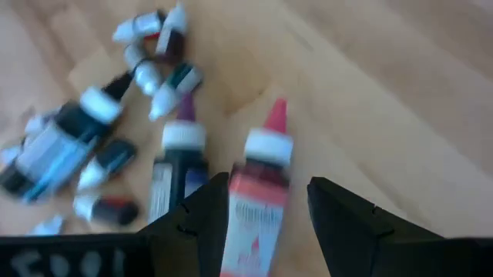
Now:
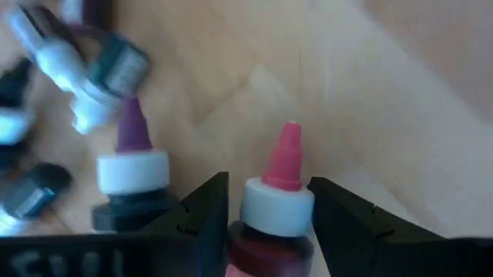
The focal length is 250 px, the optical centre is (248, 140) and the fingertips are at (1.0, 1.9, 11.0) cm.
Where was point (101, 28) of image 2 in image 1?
[177, 55]
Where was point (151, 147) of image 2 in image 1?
[196, 122]
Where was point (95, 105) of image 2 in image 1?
[164, 100]
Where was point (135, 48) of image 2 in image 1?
[196, 68]
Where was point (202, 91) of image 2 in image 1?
[234, 97]
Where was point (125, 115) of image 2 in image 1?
[184, 104]
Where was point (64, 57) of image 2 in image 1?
[151, 72]
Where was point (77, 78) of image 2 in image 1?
[156, 87]
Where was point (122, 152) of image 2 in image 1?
[179, 124]
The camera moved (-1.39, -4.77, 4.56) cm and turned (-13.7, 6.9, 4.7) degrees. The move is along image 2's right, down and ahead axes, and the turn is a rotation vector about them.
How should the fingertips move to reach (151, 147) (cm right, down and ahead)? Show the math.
Same point in image 1: (196, 122)
Lens distortion: small
Corrected for the turn = (196, 122) rotated by (13.7, -6.9, -4.7) degrees = (156, 64)
Disparity in y = 64 - 147 = -83 px
Pixels from centre = 64 - 140 = -76 px
Depth = (focal length × move down - pixels from centre × move ahead) / disparity = (250 × (-4.77) - (-76) × 4.56) / (-83) = (-1192.5 - (-346.56)) / (-83) = -845.94 / (-83) = 10.2 cm
Right of the camera = (x - centre x) × depth / focal length = (151 - 248) × 10.2 / 250 = -4.0 cm
Down from the camera = (y - centre y) × depth / focal length = (147 - 140) × 10.2 / 250 = 0.3 cm
From the fingertips = (right, down, depth) - fingertips = (-4.0, 0.3, 10.2) - (1.0, 1.9, 11.0) = (-5.0, -1.6, -0.8) cm
Would the fingertips close on that exact spot? no
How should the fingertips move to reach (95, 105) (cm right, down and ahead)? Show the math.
Same point in image 1: (164, 100)
Lens distortion: small
Corrected for the turn = (164, 100) rotated by (13.7, -6.9, -4.7) degrees = (115, 40)
Disparity in y = 40 - 105 = -65 px
Pixels from centre = 40 - 140 = -100 px
Depth = (focal length × move down - pixels from centre × move ahead) / disparity = (250 × (-4.77) - (-100) × 4.56) / (-65) = (-1192.5 - (-456)) / (-65) = -736.5 / (-65) = 11.3 cm
Right of the camera = (x - centre x) × depth / focal length = (95 - 248) × 11.3 / 250 = -6.9 cm
Down from the camera = (y - centre y) × depth / focal length = (105 - 140) × 11.3 / 250 = -1.6 cm
From the fingertips = (right, down, depth) - fingertips = (-6.9, -1.6, 11.3) - (1.0, 1.9, 11.0) = (-7.9, -3.5, 0.3) cm
Would the fingertips close on that exact spot? no
